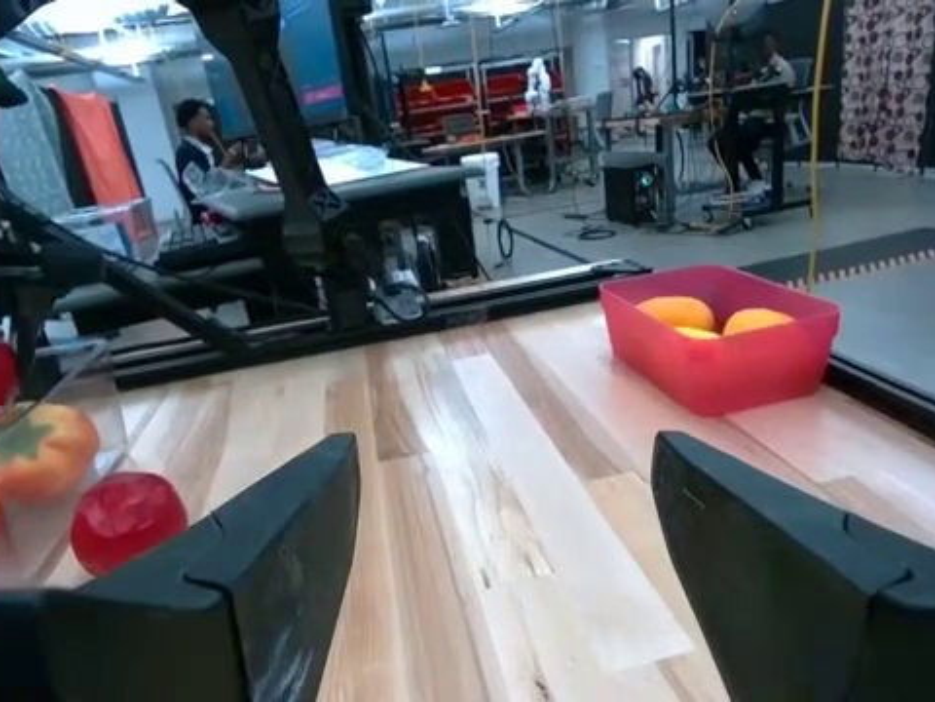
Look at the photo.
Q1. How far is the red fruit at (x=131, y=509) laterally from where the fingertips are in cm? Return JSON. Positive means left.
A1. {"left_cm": 20}

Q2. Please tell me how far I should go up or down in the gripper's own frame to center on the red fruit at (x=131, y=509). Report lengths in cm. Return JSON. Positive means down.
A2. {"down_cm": 16}

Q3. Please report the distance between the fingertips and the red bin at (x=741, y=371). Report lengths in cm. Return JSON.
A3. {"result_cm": 41}

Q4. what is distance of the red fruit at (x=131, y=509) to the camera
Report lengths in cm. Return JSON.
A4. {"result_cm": 38}

